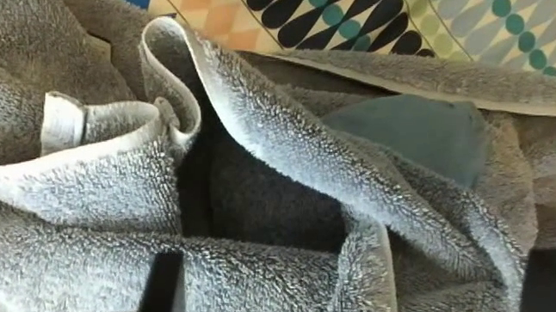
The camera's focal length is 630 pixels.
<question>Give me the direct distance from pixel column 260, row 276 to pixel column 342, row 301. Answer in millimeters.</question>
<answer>Approximately 40 millimeters</answer>
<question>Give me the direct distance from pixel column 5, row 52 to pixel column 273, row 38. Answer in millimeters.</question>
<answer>Approximately 205 millimeters</answer>
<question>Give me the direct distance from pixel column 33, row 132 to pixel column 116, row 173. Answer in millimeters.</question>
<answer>Approximately 64 millimeters</answer>
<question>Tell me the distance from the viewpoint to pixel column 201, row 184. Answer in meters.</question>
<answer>Approximately 0.368 meters</answer>
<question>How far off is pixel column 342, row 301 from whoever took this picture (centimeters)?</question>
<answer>Approximately 29.4 centimeters</answer>
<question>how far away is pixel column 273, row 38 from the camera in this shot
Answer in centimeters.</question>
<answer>Approximately 49.5 centimeters</answer>
